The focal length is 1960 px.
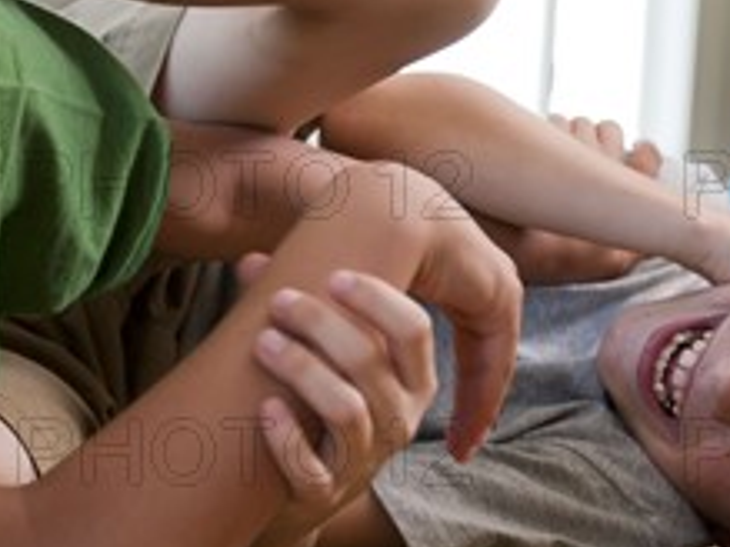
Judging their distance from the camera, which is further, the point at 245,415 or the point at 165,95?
the point at 165,95

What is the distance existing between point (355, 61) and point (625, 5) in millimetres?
3978

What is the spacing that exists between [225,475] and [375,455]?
80mm

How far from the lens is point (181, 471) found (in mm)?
789

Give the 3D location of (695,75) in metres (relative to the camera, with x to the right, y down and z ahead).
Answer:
(0.85, -0.51, 5.08)

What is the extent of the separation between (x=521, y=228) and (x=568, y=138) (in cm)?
7

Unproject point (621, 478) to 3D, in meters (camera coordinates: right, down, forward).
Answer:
(0.16, 0.13, 1.21)

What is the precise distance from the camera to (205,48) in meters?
1.07

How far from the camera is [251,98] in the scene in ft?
3.50

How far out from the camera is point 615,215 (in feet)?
4.13

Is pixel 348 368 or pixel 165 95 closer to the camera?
pixel 348 368

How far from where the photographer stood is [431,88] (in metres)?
1.27

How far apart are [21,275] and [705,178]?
2.70 ft

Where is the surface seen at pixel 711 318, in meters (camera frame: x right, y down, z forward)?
(0.22, 0.03, 1.23)

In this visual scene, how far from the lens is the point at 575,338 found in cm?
135

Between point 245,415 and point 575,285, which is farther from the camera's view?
point 575,285

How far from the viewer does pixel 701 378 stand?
119cm

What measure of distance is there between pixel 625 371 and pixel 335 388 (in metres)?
0.50

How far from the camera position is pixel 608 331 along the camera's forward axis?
131 centimetres

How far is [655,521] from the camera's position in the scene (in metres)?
1.20

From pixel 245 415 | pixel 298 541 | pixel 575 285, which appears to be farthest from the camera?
pixel 575 285

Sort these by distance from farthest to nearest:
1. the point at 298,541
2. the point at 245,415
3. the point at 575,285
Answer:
the point at 575,285
the point at 298,541
the point at 245,415

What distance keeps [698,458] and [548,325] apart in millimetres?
197
